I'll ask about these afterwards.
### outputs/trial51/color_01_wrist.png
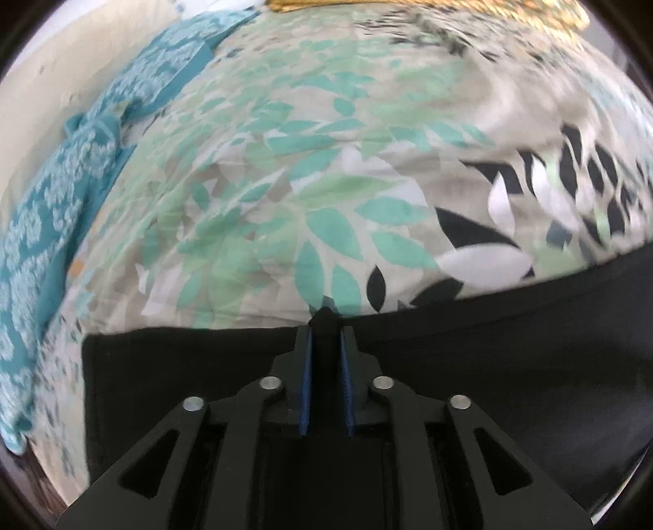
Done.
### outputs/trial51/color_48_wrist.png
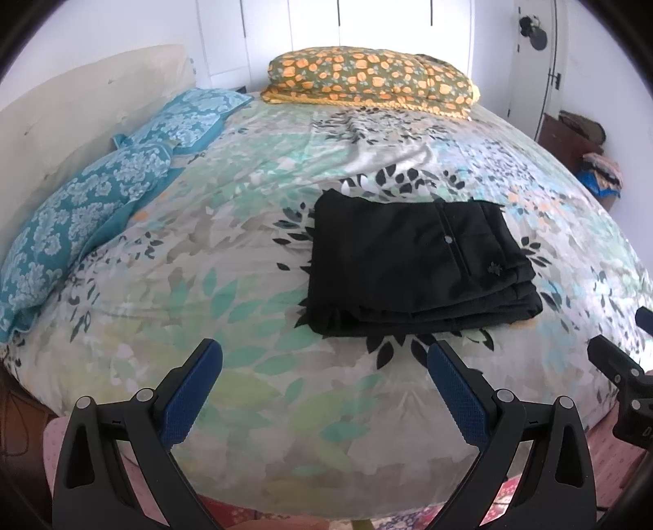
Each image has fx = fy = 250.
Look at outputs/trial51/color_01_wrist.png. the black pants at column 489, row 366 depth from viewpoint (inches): 3.3
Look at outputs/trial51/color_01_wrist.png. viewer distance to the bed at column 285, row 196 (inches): 5.0
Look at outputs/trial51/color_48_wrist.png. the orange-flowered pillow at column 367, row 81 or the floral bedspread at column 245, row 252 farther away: orange-flowered pillow
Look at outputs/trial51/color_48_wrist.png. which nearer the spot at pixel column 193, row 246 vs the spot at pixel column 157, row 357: spot at pixel column 157, row 357
